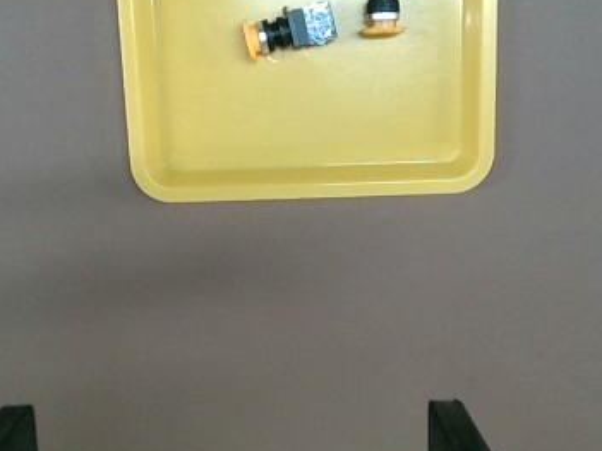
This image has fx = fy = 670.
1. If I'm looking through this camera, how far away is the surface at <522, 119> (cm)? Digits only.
62.1
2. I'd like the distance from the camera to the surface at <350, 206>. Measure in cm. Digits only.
64.3
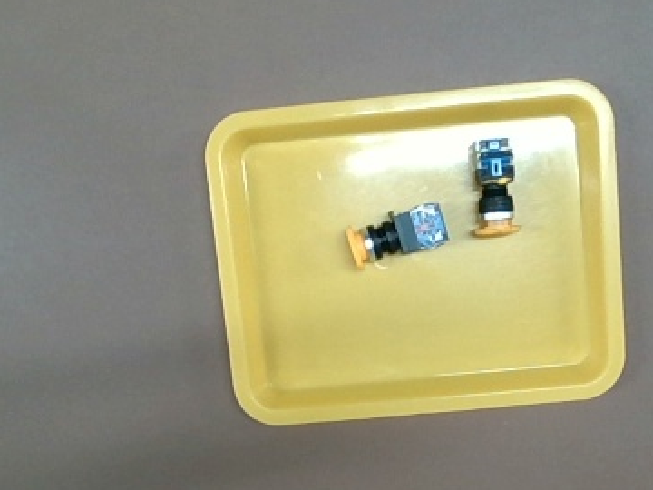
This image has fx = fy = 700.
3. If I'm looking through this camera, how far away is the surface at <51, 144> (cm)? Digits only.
63.2
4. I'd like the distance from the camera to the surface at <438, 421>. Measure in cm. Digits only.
60.8
